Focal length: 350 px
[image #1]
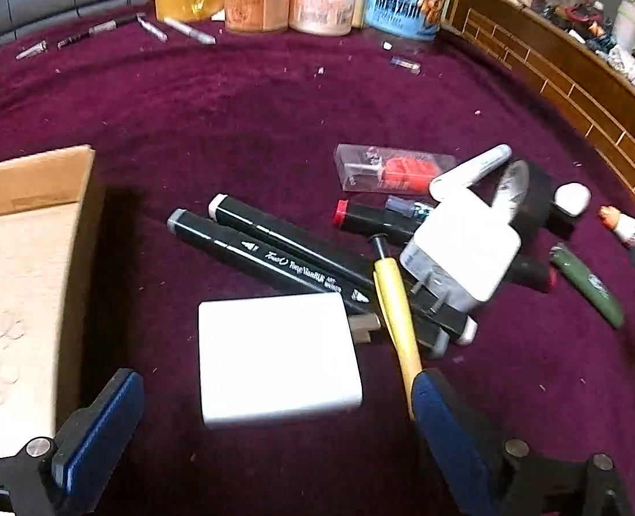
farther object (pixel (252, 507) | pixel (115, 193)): Pixel (115, 193)
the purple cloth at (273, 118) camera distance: 24.4 cm
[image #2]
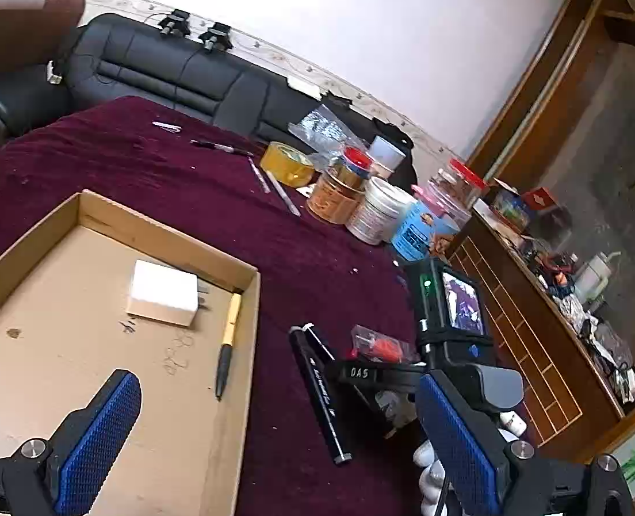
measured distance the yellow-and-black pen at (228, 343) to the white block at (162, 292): 7.1 cm
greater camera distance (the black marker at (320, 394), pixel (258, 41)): Pixel (258, 41)
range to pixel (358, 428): 29.8 cm
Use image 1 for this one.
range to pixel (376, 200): 20.8 cm
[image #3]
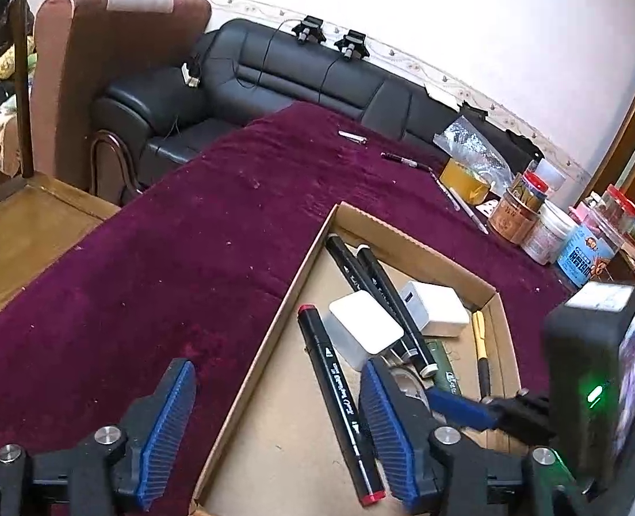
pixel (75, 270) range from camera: 19.5 cm
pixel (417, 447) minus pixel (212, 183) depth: -26.5 cm
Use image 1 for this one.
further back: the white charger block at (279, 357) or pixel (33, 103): Pixel (33, 103)
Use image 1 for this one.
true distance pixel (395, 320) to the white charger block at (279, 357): 5.0 cm
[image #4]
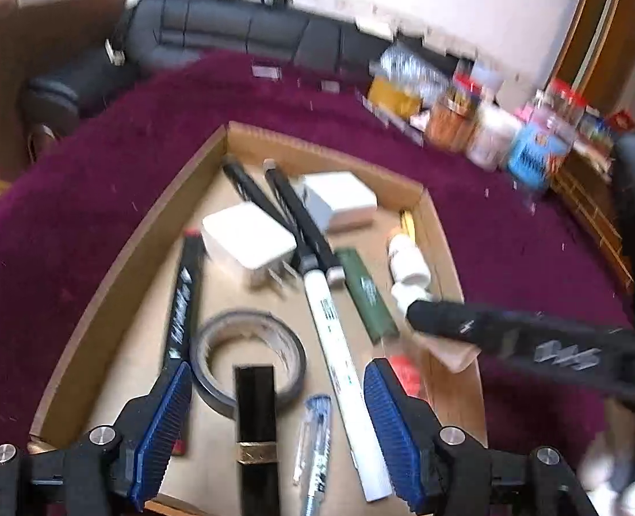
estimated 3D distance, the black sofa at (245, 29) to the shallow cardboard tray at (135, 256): 144.7 cm
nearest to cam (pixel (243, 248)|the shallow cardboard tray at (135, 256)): The shallow cardboard tray at (135, 256)
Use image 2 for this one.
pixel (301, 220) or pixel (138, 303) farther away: Pixel (301, 220)
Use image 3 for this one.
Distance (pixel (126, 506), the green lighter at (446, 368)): 24.7 cm
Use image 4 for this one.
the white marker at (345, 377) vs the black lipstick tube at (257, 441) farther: The white marker
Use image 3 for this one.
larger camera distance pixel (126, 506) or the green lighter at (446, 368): The green lighter at (446, 368)
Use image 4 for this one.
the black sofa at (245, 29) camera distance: 123.7 cm
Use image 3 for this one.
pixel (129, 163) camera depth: 112.5 cm
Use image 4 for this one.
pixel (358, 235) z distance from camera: 29.2 cm
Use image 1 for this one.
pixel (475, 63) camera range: 38.0 cm
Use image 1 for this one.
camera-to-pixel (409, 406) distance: 13.7 cm
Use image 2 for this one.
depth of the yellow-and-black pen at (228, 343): 28.5 cm
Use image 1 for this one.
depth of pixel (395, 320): 13.7 cm
